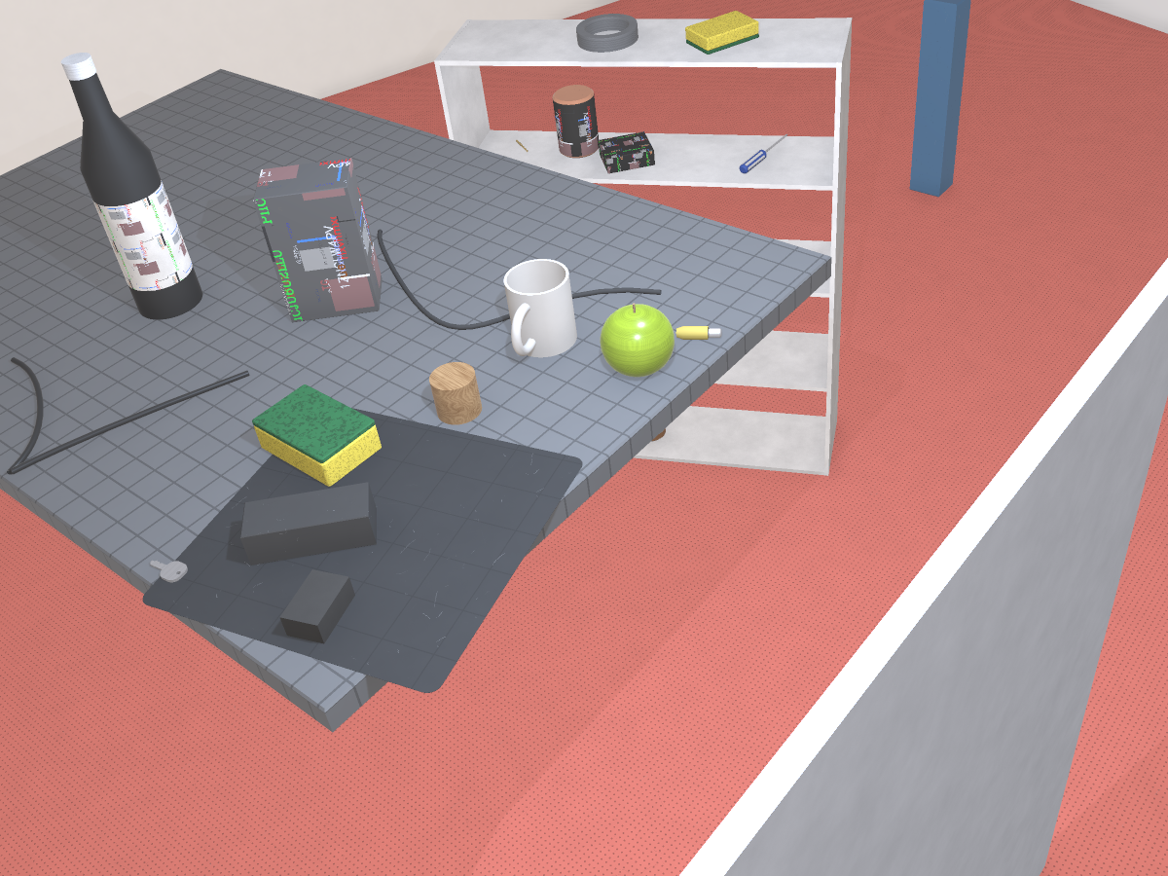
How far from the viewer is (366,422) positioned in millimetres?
1166

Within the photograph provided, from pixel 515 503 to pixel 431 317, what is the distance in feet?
1.066

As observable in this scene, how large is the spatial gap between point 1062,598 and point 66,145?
4.963 feet

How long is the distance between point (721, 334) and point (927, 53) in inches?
80.04

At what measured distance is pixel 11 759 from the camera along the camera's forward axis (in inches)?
83.30

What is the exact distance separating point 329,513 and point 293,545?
0.142 feet

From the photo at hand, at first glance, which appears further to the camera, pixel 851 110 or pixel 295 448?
pixel 851 110

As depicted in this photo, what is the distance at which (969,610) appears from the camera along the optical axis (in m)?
0.893

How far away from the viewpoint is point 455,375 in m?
1.197

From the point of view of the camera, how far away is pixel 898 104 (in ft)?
11.910

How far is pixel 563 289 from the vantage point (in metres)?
1.240

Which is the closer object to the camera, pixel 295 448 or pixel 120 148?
pixel 295 448

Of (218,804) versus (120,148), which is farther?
(218,804)

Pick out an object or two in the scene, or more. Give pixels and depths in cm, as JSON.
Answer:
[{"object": "key", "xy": [170, 570], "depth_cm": 108.7}, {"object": "box", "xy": [309, 524], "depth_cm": 106.5}]

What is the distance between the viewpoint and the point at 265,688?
217.6 centimetres

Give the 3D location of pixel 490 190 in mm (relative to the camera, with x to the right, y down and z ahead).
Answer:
(-121, -320, 1568)

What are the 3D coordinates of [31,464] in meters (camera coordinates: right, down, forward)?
(-0.559, 0.027, 1.228)

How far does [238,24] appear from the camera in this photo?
3.843 meters
